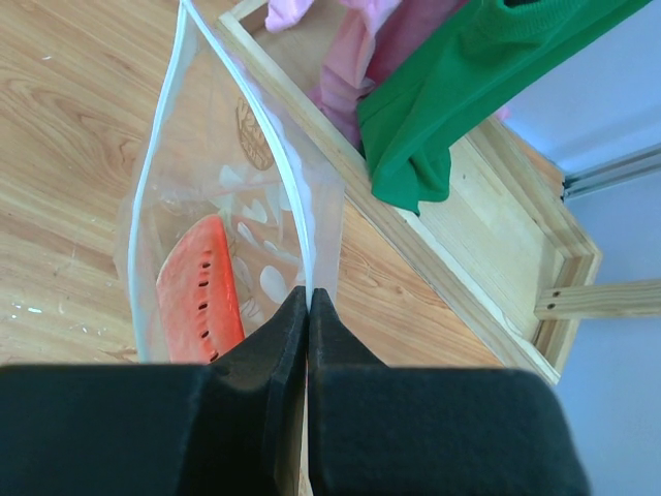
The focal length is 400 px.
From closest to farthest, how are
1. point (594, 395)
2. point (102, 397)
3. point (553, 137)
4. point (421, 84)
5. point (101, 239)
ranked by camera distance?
point (102, 397)
point (421, 84)
point (101, 239)
point (594, 395)
point (553, 137)

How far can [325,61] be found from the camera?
1.137 feet

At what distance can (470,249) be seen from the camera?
21.25 inches

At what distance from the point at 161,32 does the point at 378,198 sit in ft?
0.908

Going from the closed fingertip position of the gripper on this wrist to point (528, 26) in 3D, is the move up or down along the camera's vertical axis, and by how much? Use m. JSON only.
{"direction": "up", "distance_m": 0.125}

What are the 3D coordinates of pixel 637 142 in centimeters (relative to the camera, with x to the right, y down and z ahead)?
(48.5, -16.1, 62.1)

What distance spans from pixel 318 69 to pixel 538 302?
17.47 inches

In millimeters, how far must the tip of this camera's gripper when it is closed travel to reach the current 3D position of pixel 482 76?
180

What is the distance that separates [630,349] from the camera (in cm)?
53.3

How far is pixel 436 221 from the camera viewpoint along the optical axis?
52.0 centimetres

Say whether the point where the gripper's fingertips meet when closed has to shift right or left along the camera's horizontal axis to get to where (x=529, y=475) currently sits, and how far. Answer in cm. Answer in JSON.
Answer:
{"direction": "right", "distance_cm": 2.1}

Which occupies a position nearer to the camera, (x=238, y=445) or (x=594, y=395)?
(x=238, y=445)

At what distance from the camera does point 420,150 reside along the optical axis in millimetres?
453

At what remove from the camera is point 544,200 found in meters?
0.585

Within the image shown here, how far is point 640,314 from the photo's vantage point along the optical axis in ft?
1.517

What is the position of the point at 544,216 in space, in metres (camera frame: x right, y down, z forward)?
(0.328, -0.044, 0.603)

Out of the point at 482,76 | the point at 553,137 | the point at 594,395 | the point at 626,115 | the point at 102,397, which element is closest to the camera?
the point at 102,397

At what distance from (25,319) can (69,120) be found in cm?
17.2

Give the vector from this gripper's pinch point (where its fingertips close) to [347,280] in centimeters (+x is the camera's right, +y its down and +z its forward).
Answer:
(2.9, 1.9, 29.6)

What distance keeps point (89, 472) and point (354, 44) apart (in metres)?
0.326

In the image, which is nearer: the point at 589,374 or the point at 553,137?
the point at 589,374

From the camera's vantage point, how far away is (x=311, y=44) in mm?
480

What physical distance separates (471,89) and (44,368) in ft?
0.875

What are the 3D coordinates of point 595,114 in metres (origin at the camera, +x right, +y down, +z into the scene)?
(0.405, -0.198, 0.601)

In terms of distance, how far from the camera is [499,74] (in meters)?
0.232

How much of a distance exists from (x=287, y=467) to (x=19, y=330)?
325mm

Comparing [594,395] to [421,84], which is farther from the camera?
[594,395]
